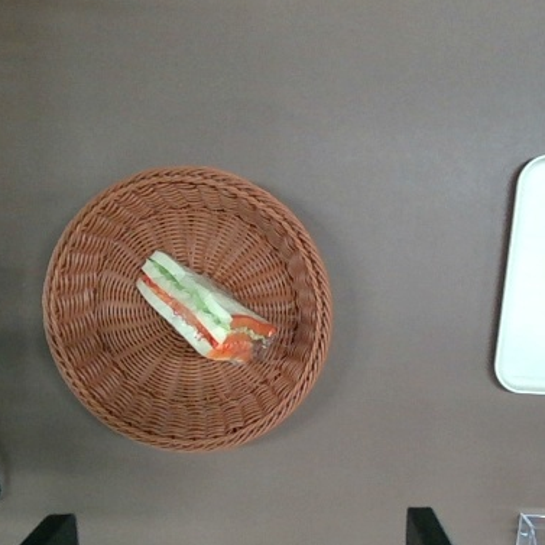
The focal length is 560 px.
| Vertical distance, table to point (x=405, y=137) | 0.0 centimeters |
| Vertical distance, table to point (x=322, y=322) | 5.1 centimeters |
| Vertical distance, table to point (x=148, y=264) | 2.1 centimeters |
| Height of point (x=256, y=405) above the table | 3.2 centimeters |
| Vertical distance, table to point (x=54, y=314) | 4.8 centimeters |
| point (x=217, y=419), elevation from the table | 3.2 centimeters |
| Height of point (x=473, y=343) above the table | 0.0 centimeters |
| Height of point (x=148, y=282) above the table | 2.7 centimeters |
